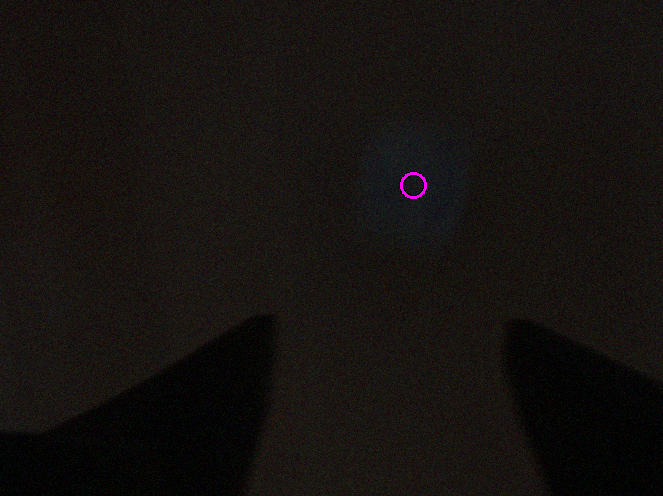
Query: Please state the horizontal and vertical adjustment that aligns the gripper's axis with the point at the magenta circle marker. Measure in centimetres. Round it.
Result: Go 1 cm to the right and 2 cm up.
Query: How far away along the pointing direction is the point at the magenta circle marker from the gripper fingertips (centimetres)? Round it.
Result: About 5 cm.
